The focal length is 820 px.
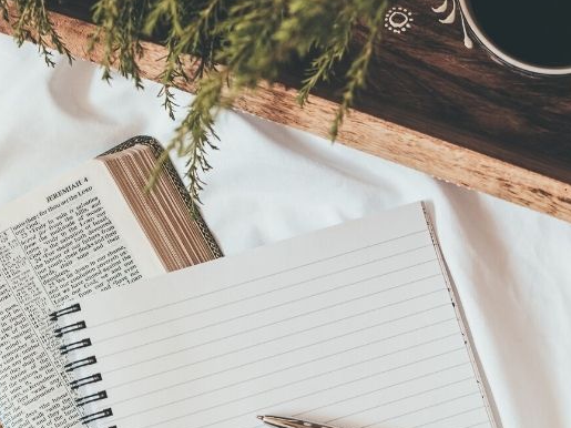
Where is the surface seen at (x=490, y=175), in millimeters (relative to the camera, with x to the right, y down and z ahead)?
(152, -28, 604)

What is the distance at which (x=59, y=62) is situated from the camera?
0.77 metres

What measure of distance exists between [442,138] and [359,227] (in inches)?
5.7

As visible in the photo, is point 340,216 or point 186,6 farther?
point 340,216

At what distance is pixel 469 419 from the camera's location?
2.30 ft

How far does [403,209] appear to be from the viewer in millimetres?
723

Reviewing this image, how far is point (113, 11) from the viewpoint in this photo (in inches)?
18.2

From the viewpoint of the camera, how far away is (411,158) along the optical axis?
631 millimetres

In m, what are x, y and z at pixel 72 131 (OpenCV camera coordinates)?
(-0.20, -0.08, 0.77)

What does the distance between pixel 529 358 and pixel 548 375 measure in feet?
0.07

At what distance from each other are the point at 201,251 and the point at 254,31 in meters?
0.34

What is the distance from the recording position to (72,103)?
30.6 inches

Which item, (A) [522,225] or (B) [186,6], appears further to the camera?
(A) [522,225]

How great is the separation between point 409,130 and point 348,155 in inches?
5.9

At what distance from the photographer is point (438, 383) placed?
702 mm

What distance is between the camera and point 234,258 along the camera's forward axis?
717 mm

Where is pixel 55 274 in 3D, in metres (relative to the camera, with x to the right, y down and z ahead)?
(-0.20, 0.05, 0.74)

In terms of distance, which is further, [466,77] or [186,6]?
[466,77]

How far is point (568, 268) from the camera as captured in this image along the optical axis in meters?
0.72

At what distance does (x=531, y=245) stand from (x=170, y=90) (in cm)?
35

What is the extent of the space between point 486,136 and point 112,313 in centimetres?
35
